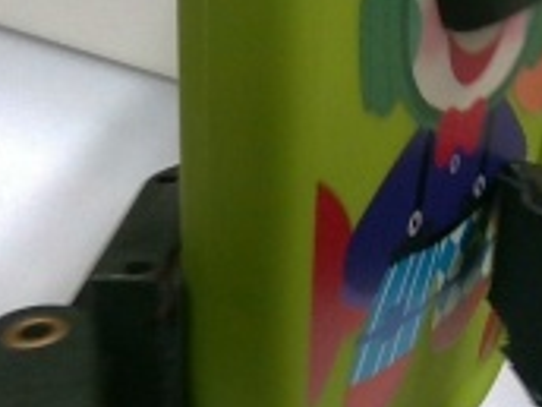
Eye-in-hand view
Which of the case located at (322, 178) and the surface at (452, 228) is at the front, depth-wise?
A: the case located at (322, 178) B: the surface at (452, 228)
A: the case located at (322, 178)
How far back from the lens is the surface at (121, 178)?
A: 40.0 cm B: 27.3 cm
B: 27.3 cm
Which of these two is further from the camera: the surface at (423, 269), the surface at (272, 282)?
A: the surface at (423, 269) B: the surface at (272, 282)
A: the surface at (423, 269)
I want to know how far the surface at (382, 159) is from the camera.
A: 4.1 cm B: 7.3 cm
B: 7.3 cm
What depth does the camera see the surface at (357, 93) at?
A: 3.3 cm B: 1.7 cm C: 6.5 cm
C: 6.5 cm
In this picture, how far from the camera is the surface at (193, 67)?
A: 5.9 cm B: 3.1 cm
A: 5.9 cm
how far is it the case located at (322, 178) to the surface at (121, 178)
A: 21.7 cm B: 10.3 cm
A: 21.7 cm
